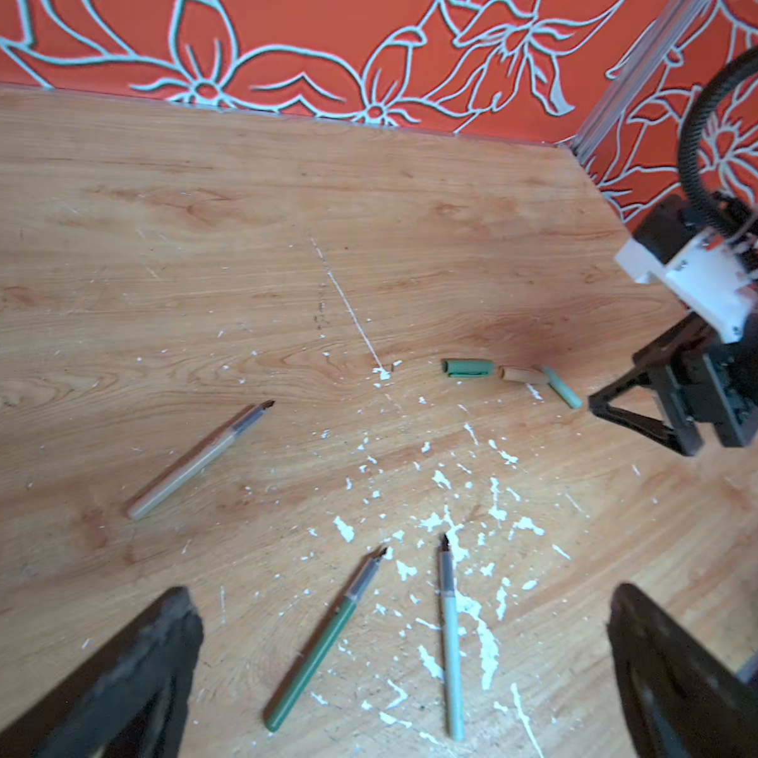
Is the target, the pale mint pen near (453, 680), left or right of where the fingers are? Right.
In the left-right direction, how far is the dark green pen near (364, 577) from the fingers? A rough figure will do. Left: 2cm.
Does the TCP fall short of the dark green pen near (364, 577) after 34cm along its heading? Return a boolean. False
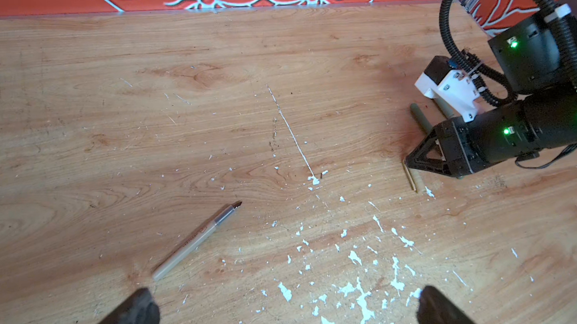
Is the target, the thin white scratch near (268, 85), left or right of where the fingers are? Left.
In the left-right direction, how far is the tan pen near (217, 220) from the fingers? A rough figure will do. Left: 8cm.
Does the TCP fall short of the tan pen near (217, 220) after 7.8cm along its heading? Return a boolean. True
